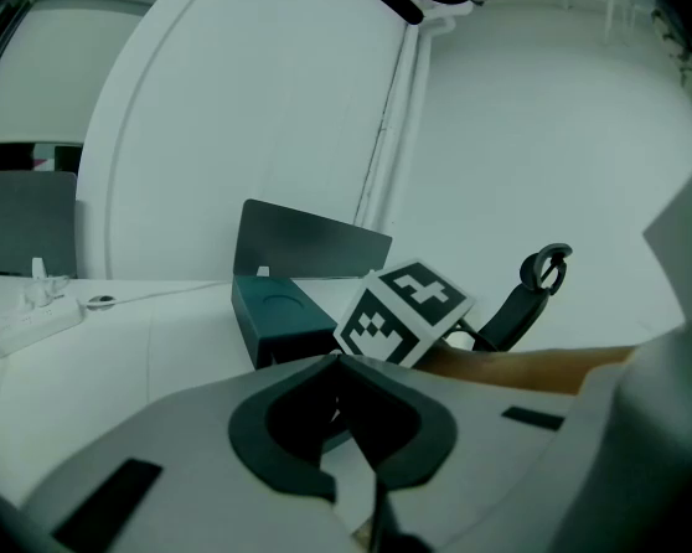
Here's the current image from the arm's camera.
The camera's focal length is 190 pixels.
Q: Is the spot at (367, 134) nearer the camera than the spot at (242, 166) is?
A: no
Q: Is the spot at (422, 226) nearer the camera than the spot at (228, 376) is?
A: no
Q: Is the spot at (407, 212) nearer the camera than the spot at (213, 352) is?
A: no
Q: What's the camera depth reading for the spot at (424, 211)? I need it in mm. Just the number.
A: 1022
